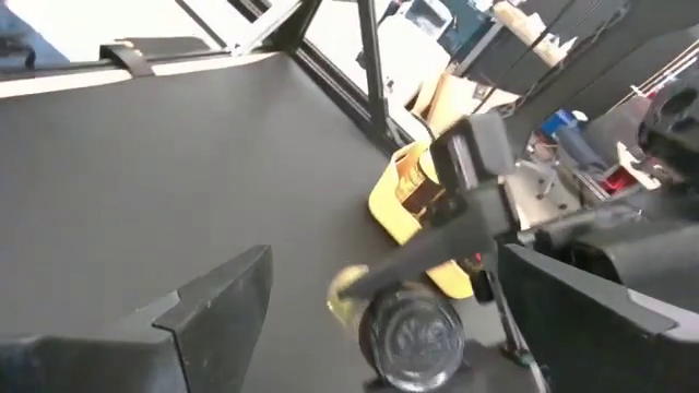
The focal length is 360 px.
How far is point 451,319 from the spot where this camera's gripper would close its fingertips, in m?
0.071

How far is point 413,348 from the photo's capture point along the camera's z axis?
153 millimetres

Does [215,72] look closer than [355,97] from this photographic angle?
Yes

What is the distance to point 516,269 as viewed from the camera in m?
0.094

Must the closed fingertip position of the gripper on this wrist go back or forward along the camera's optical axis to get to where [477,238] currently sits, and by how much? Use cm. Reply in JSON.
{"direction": "forward", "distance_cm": 5.3}

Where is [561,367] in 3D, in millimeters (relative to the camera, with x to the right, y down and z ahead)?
(47, 38, 78)

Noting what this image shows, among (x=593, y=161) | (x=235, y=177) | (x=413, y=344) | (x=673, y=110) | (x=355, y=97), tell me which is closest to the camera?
(x=413, y=344)

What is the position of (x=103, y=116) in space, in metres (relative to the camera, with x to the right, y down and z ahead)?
(-0.243, -0.080, 0.343)

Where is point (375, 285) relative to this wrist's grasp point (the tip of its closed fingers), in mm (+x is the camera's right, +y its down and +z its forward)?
(1, 24, 60)

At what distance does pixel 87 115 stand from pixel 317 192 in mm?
245

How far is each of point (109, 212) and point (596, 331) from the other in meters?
0.332

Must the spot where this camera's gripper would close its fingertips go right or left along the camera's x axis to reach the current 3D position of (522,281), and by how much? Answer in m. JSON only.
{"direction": "right", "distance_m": 0.034}

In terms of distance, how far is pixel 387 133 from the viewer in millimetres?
574

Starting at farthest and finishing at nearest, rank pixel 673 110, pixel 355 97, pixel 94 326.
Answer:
pixel 355 97 → pixel 94 326 → pixel 673 110

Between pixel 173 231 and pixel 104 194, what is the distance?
0.207 feet

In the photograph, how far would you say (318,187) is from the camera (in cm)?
44.6

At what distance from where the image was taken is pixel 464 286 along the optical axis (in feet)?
1.368

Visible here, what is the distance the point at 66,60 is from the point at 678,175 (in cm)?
52.1

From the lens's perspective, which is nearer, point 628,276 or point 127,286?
point 628,276

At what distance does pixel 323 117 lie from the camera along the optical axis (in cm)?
55.1

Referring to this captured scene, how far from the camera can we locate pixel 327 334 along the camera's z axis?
1.068 feet

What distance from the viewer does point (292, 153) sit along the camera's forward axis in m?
0.458

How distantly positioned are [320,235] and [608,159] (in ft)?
11.329

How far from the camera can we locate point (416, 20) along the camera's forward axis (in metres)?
2.517

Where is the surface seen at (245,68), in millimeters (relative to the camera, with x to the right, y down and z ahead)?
(-158, -191, 521)

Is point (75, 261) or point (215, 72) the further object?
point (215, 72)

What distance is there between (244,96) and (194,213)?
0.697 ft
